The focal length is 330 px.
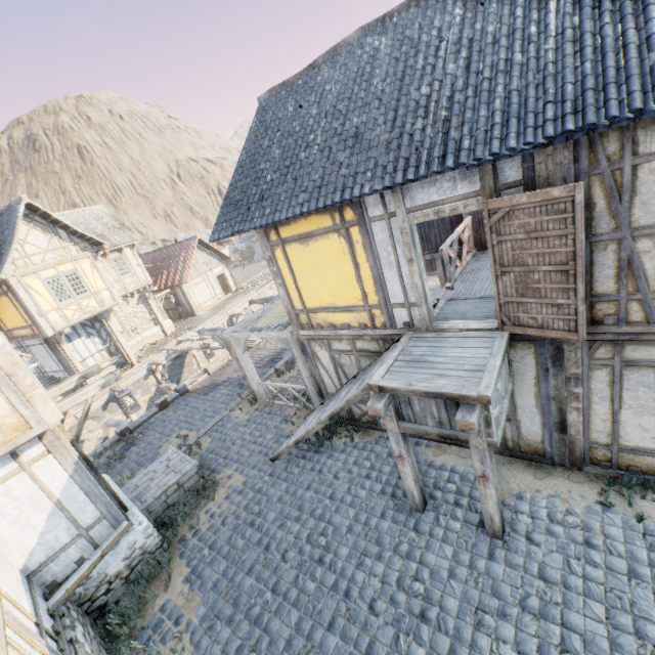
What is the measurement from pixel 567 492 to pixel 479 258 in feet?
20.8

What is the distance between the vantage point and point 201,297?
93.6 feet

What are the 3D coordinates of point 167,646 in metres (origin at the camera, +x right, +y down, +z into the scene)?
(-2.78, 5.53, 5.68)

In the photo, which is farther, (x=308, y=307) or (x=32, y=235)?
(x=32, y=235)

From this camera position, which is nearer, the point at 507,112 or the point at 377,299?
the point at 507,112

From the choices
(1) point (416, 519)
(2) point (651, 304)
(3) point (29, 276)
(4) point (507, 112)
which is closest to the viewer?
(4) point (507, 112)

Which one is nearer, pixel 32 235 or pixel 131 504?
pixel 131 504

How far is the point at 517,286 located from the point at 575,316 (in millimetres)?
872

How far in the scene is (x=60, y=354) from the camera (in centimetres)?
1773

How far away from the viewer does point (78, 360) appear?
17812mm

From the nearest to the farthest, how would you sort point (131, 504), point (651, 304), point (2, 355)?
point (651, 304)
point (2, 355)
point (131, 504)

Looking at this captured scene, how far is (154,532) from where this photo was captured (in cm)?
722

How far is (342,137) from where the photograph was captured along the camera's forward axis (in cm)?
611

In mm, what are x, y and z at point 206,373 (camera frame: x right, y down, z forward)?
(-5812, 2183, 15695)

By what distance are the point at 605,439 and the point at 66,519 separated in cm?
998

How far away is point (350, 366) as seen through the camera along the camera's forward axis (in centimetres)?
824

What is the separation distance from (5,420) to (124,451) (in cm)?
738

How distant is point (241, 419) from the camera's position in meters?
11.4

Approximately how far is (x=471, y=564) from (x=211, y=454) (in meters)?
7.62

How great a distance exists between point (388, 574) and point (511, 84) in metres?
7.67

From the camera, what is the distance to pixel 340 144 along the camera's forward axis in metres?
6.07

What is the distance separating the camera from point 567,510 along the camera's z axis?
5.66 m

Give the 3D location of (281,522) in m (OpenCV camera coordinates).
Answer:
(-1.00, 4.28, 7.20)
